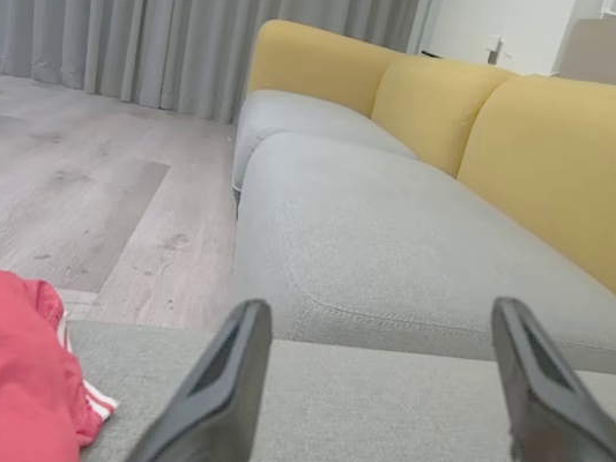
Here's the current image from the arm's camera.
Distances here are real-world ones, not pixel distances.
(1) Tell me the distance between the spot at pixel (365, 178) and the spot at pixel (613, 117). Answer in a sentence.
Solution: The Euclidean distance from the spot at pixel (365, 178) to the spot at pixel (613, 117) measures 488 mm.
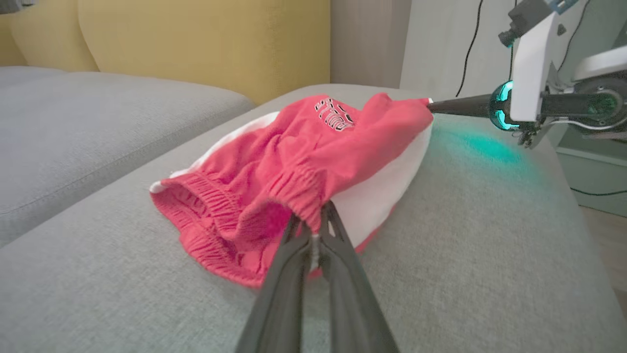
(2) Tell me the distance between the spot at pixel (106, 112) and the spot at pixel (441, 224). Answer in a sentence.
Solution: The Euclidean distance from the spot at pixel (106, 112) to the spot at pixel (441, 224) measures 634 mm.
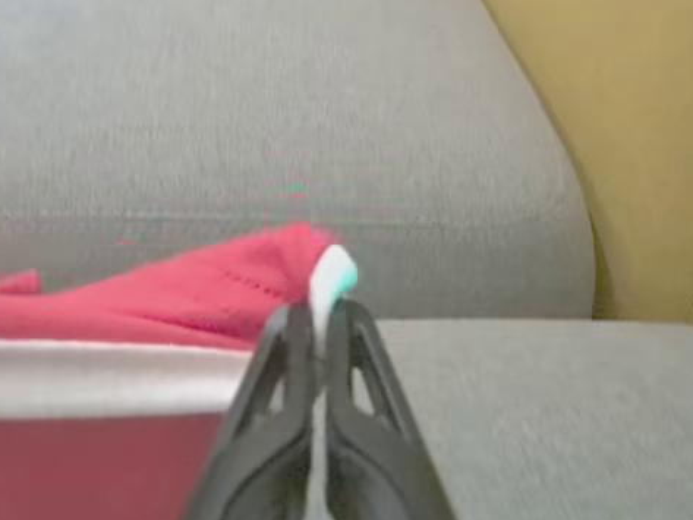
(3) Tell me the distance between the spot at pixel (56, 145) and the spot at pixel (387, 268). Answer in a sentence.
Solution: The Euclidean distance from the spot at pixel (56, 145) to the spot at pixel (387, 268) measures 197 mm.
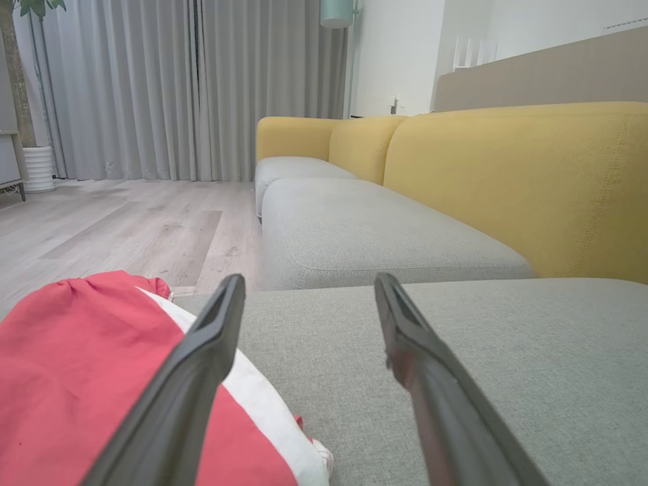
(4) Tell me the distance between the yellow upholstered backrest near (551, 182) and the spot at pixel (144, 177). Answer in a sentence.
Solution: The Euclidean distance from the yellow upholstered backrest near (551, 182) to the spot at pixel (144, 177) measures 3549 mm.
